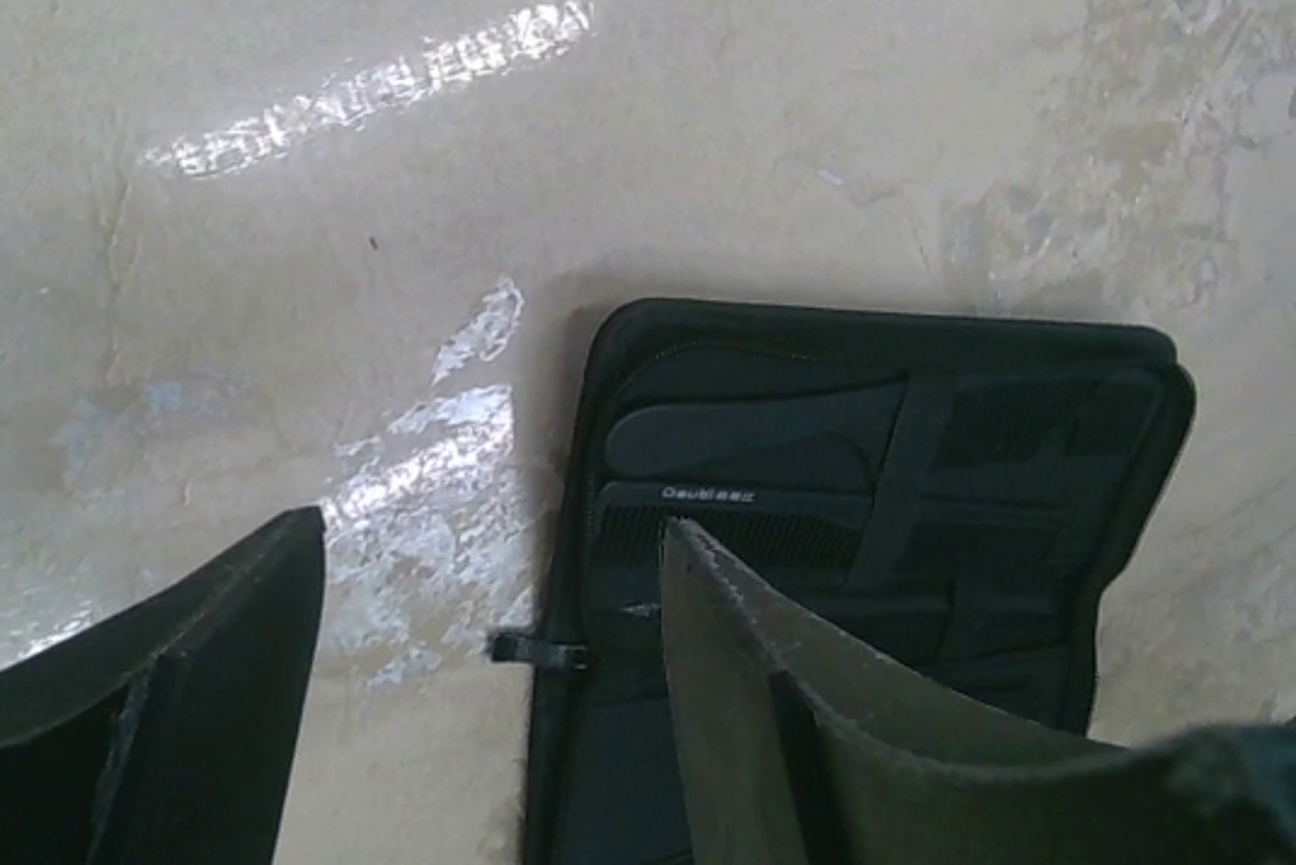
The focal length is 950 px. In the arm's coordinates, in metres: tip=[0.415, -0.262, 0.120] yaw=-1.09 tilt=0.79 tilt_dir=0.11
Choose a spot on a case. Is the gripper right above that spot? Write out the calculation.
Case: pixel (890, 519)
Where the gripper would land: (367, 427)
Gap right in the image ≈ 0.161 m
Gap up in the image ≈ -0.038 m
Image right, in the arm's axes = (cos(yaw), sin(yaw)) = (cos(-1.09), sin(-1.09)) = (0.462, -0.887)
Image up, in the arm's axes = (-sin(yaw), cos(yaw)) = (0.887, 0.462)
Move = gap right × image right + gap up × image up = 0.161 × (0.462, -0.887) + (-0.038) × (0.887, 0.462) = (0.041, -0.160) m
New position = tip + move = (0.415, -0.262) + (0.041, -0.160) = (0.456, -0.422) m
Length of the move = √(0.041² + (-0.160)²) = 0.165 m
Lined up (within 0.02 m)? 0.165 ≥ 0.02, so no
